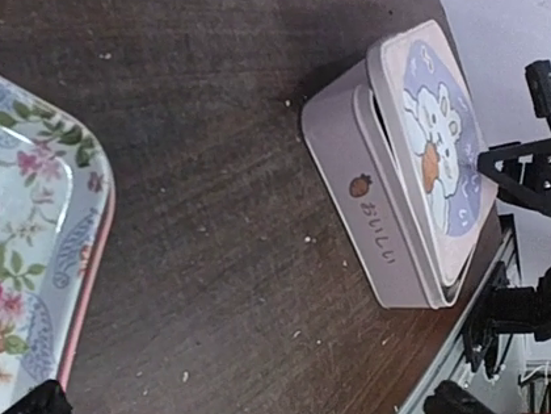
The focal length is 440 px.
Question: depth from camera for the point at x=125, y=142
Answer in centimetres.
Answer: approx. 19.7 cm

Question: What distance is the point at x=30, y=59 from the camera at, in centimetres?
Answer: approx. 16.4 cm

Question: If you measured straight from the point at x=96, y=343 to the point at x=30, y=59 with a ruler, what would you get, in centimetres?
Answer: approx. 12.7 cm

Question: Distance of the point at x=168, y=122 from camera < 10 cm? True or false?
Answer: false

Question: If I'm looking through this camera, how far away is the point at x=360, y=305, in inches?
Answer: approx. 12.8 in

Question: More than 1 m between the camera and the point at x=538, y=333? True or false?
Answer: false

